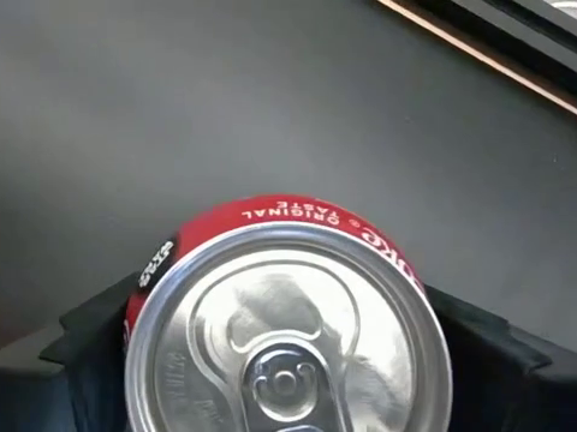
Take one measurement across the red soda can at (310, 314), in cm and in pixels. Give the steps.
True size: about 4.3 cm
Edge pixels: (138, 314), (434, 314)
Size in pixels = 434 - 138 = 296 px
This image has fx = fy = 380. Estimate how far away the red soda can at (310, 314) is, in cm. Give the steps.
Distance = focal length * true size / size in pixels = 380 * 4.3 / 296 = 5.5 cm
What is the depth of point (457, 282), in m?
0.171
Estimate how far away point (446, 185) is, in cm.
17.2
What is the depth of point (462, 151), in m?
0.172
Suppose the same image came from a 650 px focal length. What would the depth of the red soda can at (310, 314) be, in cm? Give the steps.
Distance = focal length * true size / size in pixels = 650 * 4.3 / 296 = 9.4 cm
